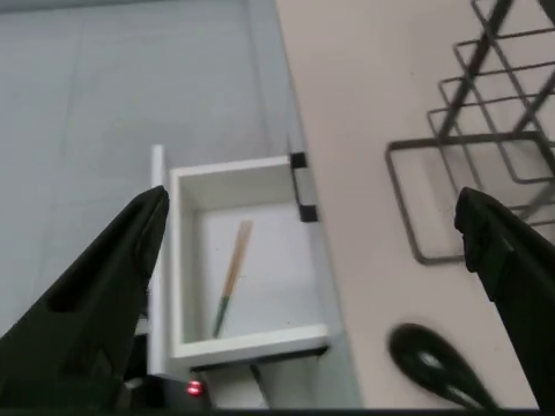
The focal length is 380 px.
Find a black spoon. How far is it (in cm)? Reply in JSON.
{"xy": [427, 358], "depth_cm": 24.8}
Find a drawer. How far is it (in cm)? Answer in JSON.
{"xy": [224, 194], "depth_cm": 72.5}
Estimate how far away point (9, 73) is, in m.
1.450
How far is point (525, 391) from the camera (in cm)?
25.9
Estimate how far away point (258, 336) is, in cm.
53.3
